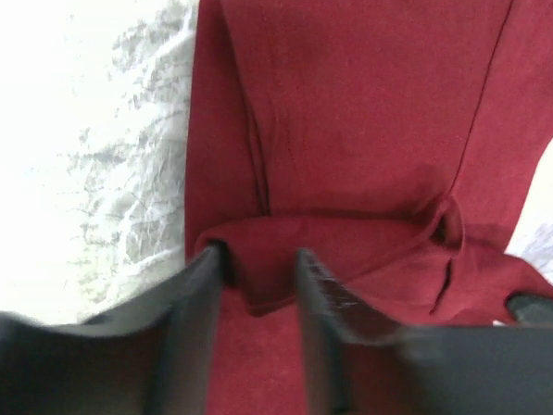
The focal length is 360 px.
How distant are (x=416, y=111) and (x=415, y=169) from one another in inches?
1.22

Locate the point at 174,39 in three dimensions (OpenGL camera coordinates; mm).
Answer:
(-38, 63, -135)

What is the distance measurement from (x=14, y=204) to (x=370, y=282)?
0.530ft

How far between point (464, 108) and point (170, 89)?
0.15 metres

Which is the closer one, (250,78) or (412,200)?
(250,78)

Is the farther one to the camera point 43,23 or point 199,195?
point 199,195

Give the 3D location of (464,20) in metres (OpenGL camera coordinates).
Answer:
(0.093, 0.092, -0.179)

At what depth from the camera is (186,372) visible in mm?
91

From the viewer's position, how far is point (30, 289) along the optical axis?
14.5cm

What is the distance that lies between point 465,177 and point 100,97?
199 mm

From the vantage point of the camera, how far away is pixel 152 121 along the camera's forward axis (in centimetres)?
14.3

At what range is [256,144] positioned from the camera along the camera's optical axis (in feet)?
0.52

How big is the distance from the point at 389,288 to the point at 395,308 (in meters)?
0.02

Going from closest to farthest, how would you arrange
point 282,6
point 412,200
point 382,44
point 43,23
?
point 43,23 → point 282,6 → point 382,44 → point 412,200

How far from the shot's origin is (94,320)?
7.3cm

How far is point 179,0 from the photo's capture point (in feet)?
0.43

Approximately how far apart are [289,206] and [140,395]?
0.393ft

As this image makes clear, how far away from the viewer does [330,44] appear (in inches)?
6.13

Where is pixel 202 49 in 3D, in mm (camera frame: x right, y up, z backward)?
(-28, 60, -138)

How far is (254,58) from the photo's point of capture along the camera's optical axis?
145 mm

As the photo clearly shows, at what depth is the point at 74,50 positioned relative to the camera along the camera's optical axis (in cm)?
12.3

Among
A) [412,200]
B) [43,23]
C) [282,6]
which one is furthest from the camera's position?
[412,200]

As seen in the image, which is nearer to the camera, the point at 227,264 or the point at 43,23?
the point at 43,23
